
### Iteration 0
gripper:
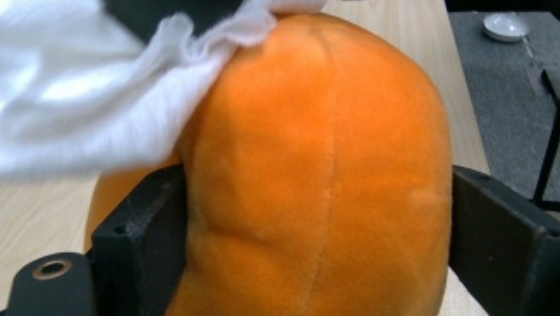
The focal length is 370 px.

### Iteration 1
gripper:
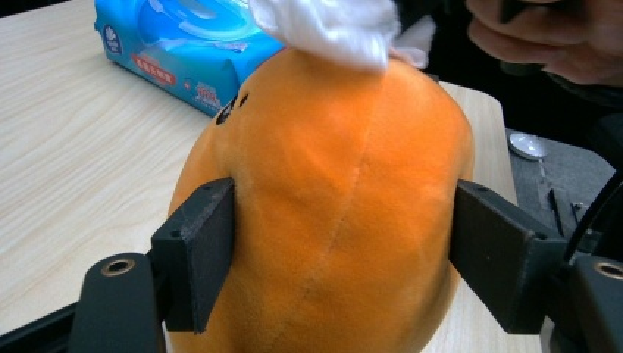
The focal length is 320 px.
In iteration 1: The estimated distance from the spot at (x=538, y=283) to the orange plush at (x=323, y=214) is 48 millimetres.

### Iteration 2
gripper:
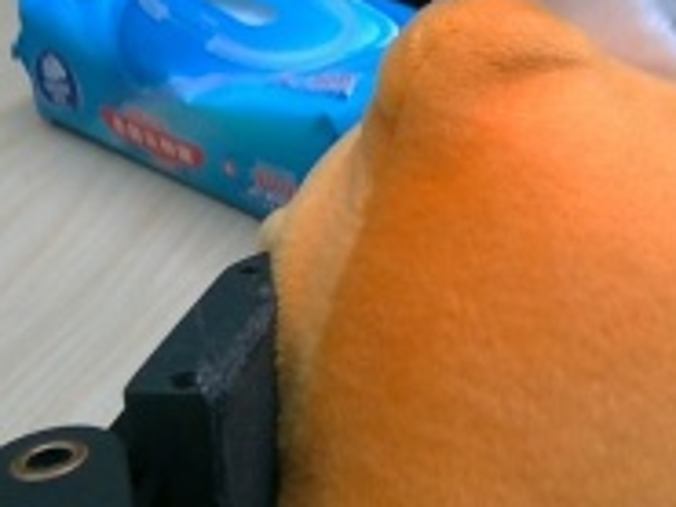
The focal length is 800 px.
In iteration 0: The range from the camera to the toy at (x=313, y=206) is 70 millimetres.

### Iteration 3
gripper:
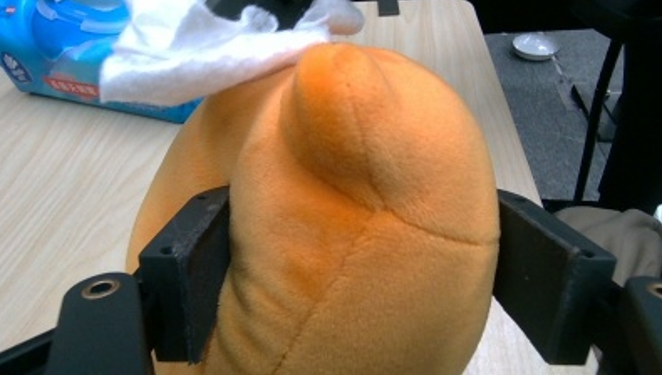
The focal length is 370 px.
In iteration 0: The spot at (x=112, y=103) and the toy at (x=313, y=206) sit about 43 millimetres from each other.
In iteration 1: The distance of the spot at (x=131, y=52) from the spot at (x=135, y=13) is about 33 millimetres.

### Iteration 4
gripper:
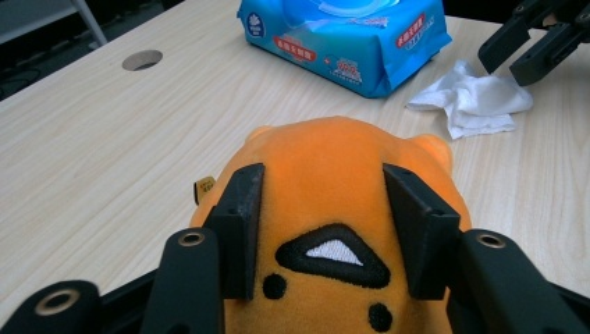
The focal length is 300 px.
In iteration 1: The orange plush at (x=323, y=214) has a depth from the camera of 75 millimetres.
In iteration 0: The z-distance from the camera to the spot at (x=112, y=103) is 71 millimetres.
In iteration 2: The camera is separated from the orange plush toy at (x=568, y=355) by 72 millimetres.
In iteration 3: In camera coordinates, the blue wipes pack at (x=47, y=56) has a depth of 261 millimetres.
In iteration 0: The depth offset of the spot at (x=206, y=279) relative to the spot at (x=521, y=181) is -902 millimetres.
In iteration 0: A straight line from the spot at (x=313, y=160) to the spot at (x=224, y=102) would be 27 millimetres long.
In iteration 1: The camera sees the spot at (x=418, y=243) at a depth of 76 millimetres.
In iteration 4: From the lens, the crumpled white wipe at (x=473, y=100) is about 241 millimetres away.
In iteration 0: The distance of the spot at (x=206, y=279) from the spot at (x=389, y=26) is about 298 millimetres.
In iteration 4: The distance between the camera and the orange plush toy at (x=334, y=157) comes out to 96 millimetres.
